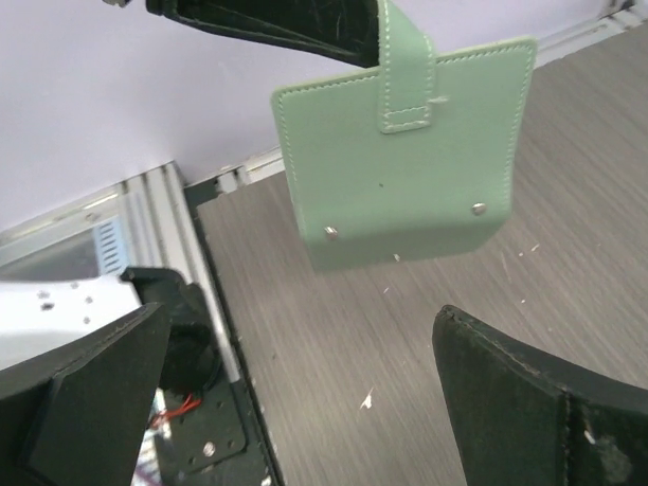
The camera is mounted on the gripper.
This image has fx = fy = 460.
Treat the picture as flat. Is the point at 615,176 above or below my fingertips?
above
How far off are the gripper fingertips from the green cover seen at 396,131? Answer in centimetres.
9.1
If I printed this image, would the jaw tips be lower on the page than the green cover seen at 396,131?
yes
